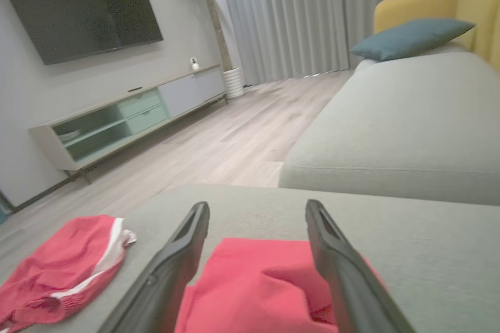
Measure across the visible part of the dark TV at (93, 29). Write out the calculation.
True size: about 118.5 cm
Endpoints: (26, 29), (159, 29)
Size in the image = 159 - 26 = 133 px
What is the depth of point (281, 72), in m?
3.681
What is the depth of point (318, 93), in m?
2.456
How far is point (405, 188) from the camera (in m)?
0.451
